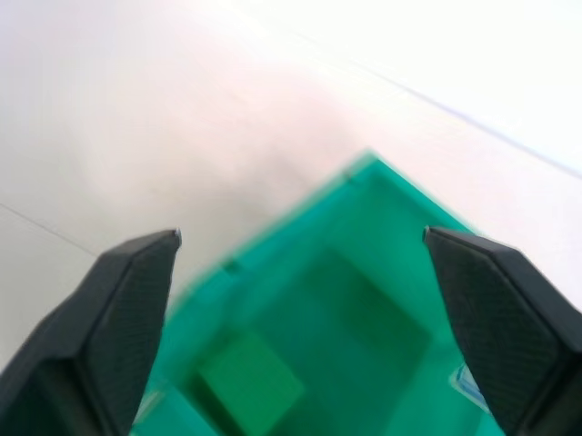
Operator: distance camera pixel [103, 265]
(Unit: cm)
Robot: About 7.1 cm.
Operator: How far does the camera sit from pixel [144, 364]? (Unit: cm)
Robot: About 7.4 cm.
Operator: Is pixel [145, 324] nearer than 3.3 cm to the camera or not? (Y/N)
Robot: N.
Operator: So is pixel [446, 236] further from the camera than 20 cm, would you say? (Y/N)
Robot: N.
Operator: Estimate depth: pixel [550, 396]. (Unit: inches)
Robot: About 2.4 in.
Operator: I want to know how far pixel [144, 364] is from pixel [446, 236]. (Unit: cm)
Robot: About 7.8 cm.
